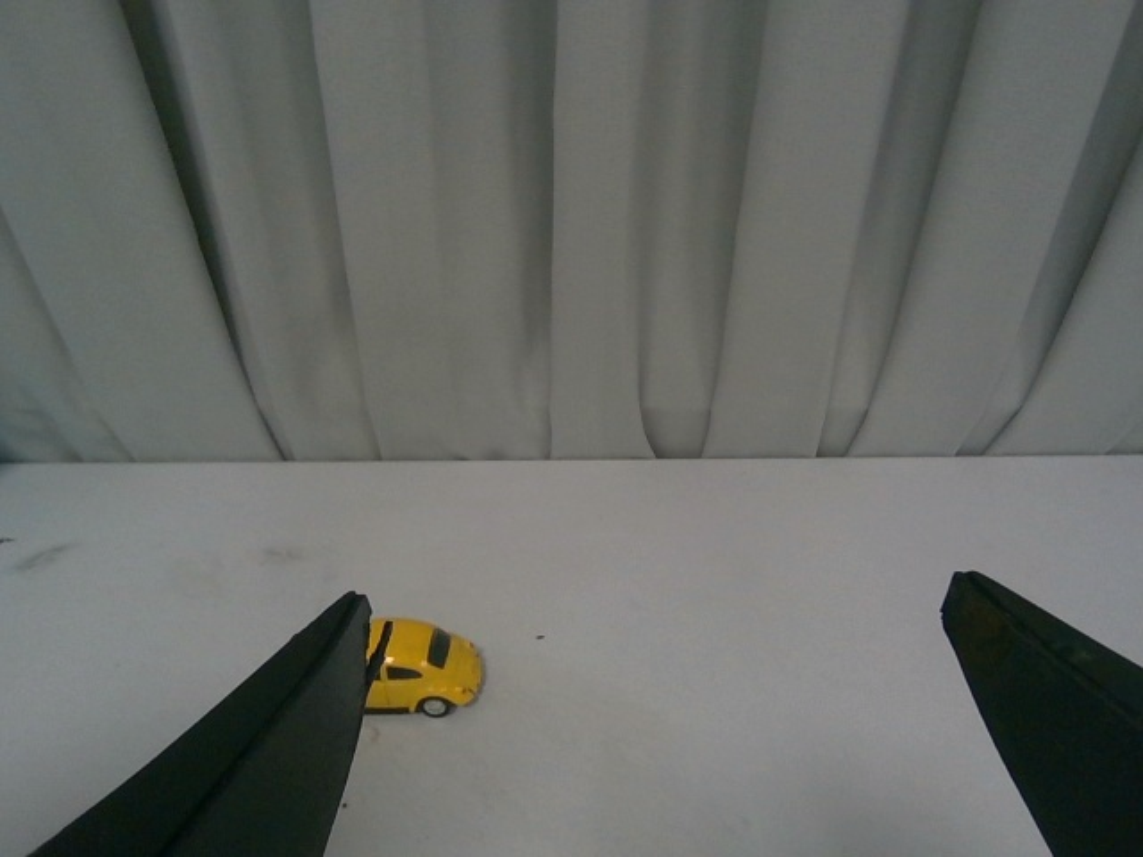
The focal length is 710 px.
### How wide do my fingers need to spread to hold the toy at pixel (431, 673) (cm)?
Just about 5.5 cm.

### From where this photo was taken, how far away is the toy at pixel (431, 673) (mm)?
The toy at pixel (431, 673) sits about 356 mm away.

